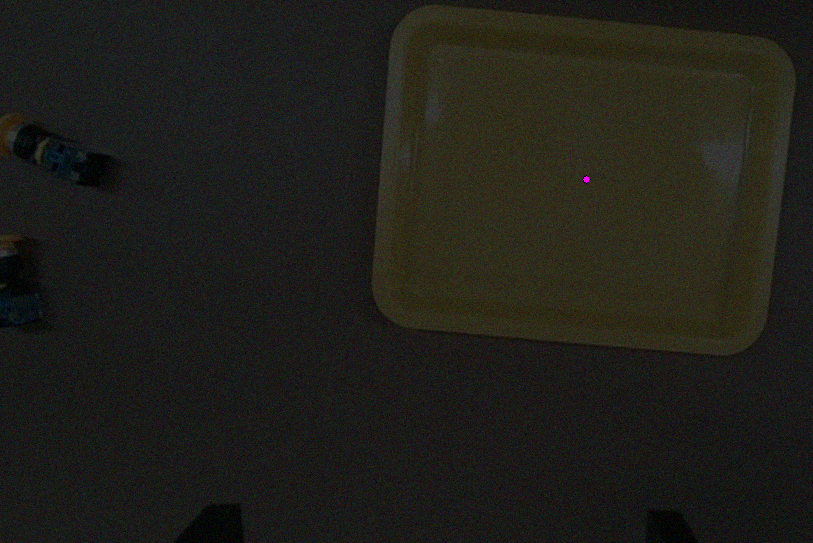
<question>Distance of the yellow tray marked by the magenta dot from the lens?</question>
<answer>58.9 cm</answer>
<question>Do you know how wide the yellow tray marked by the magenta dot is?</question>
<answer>33.6 cm</answer>
